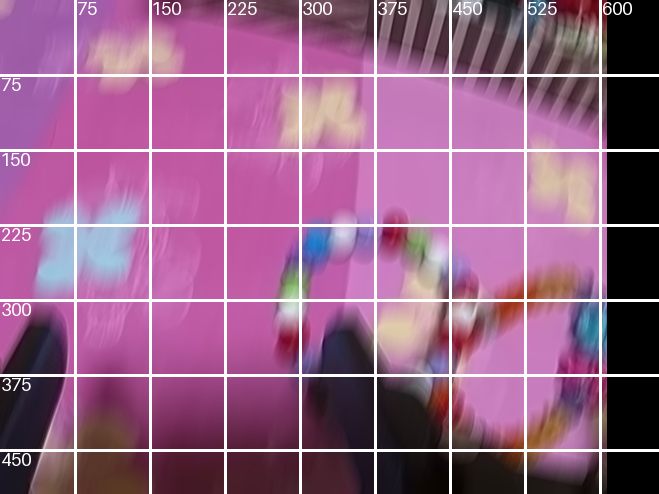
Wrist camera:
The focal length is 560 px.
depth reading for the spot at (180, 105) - 0.224m.
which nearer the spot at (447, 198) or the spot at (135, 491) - The spot at (135, 491).
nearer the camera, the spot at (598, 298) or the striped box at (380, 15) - The spot at (598, 298).
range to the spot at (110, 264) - 0.182m.
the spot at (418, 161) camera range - 0.219m.
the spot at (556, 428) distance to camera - 0.161m.
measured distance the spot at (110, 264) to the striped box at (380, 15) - 0.156m.
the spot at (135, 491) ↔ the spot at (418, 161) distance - 0.157m.
